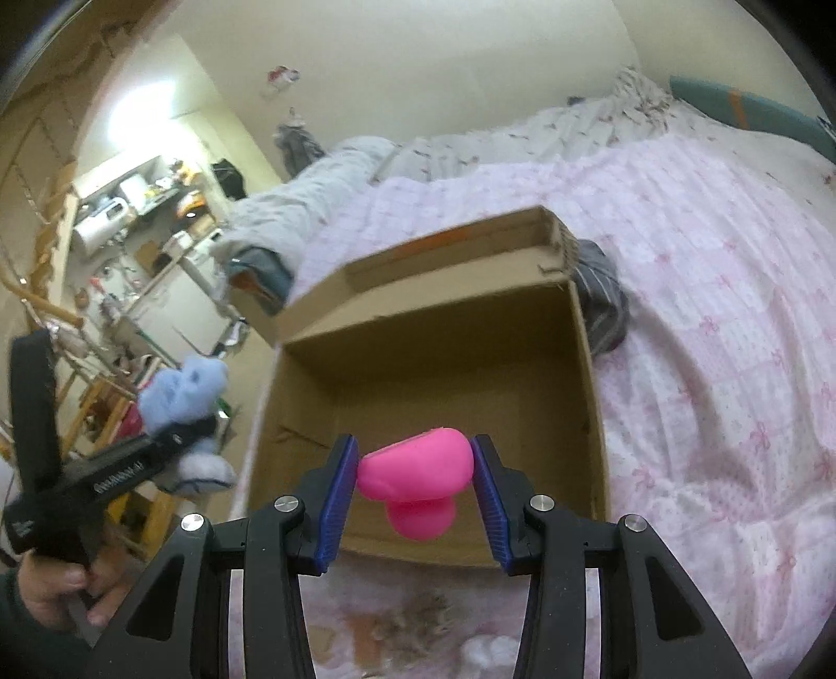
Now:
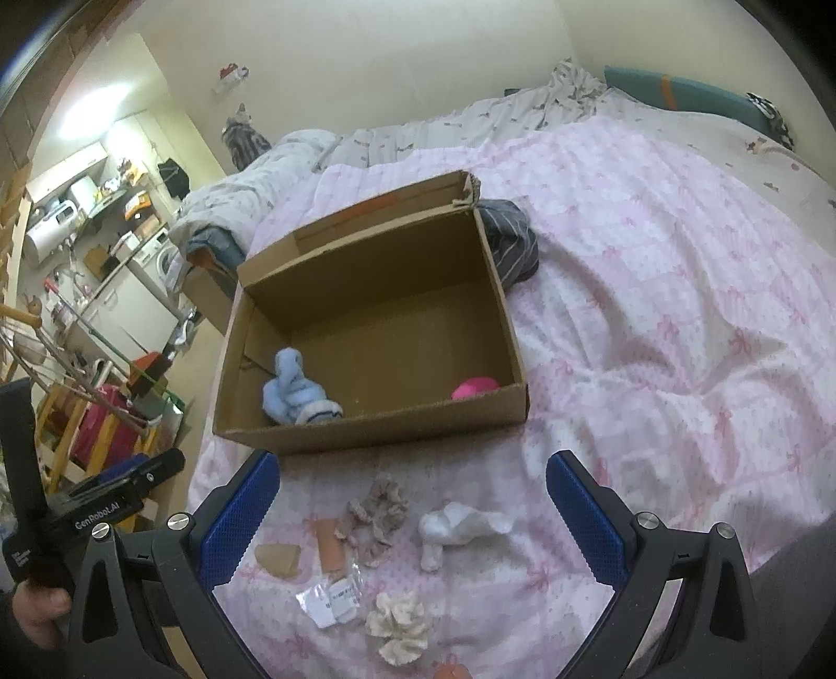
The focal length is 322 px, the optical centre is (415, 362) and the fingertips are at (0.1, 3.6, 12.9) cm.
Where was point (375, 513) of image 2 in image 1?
[416, 623]
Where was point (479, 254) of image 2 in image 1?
[572, 336]
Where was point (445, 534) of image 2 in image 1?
[486, 666]
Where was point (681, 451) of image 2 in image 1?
[739, 597]
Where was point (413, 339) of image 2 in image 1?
[479, 424]
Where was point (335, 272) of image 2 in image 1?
[393, 338]
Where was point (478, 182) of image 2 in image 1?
[566, 229]
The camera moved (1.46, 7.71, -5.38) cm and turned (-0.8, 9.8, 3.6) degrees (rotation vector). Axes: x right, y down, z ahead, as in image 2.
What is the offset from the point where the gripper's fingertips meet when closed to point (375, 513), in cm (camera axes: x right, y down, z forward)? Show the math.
Same point in image 1: (416, 623)
Lens distortion: too large to triangulate
Depth by eye ≈ 24.4 cm
Right of the camera ≈ -3.2 cm
Down from the camera ≈ 12.4 cm
From the fingertips = (right, down, depth) - fingertips = (-3.2, 12.4, 24.4) - (0.1, 3.6, 12.9) = (-3.3, 8.8, 11.5) cm
Between the fingers? no
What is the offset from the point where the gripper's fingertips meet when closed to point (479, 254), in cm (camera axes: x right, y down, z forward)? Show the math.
Same point in image 1: (572, 336)
Lens distortion: small
Without the rotation = (572, 336) rotated by (0.8, -9.8, -3.6) degrees = (507, 326)
Disparity in y = 326 - 254 = 72 px
Pixels from centre = 326 - 362 = -36 px
Depth = (focal length × move down - pixels from centre × move ahead) / disparity = (322 × 7.71 - (-36) × (-5.38)) / 72 = (2482.62 - 193.68) / 72 = 2288.94 / 72 = 31.8 cm
Right of the camera ≈ 6.8 cm
Down from the camera ≈ -11.3 cm
From the fingertips = (right, down, depth) - fingertips = (6.8, -11.3, 31.8) - (0.1, 3.6, 12.9) = (6.7, -14.9, 18.9) cm
Between the fingers? no
